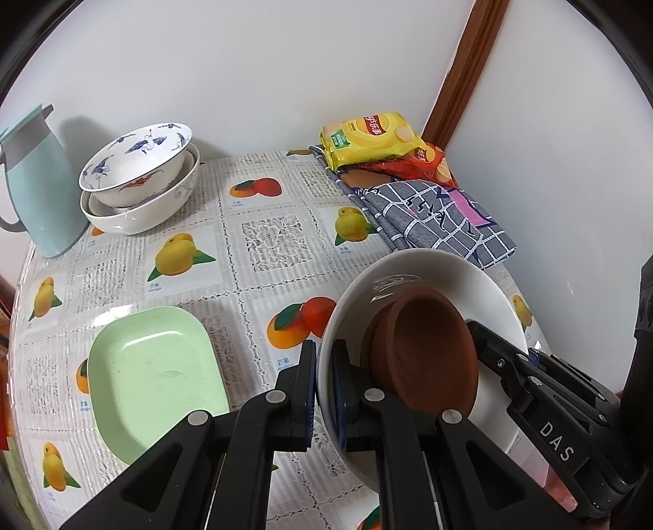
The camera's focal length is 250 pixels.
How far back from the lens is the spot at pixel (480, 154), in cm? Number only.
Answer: 47.3
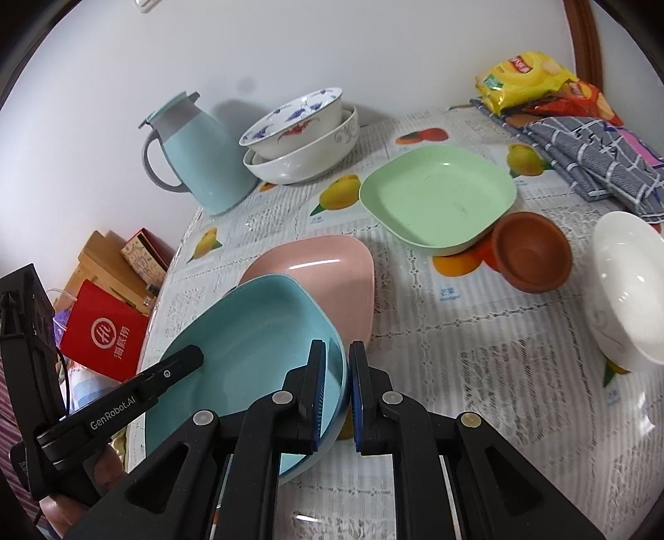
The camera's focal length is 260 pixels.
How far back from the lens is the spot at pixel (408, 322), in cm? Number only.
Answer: 19.1
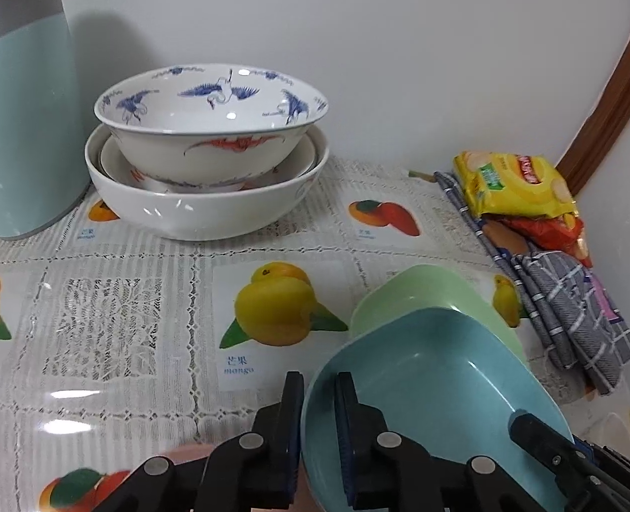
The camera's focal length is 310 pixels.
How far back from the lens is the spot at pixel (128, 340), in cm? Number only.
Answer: 15.6
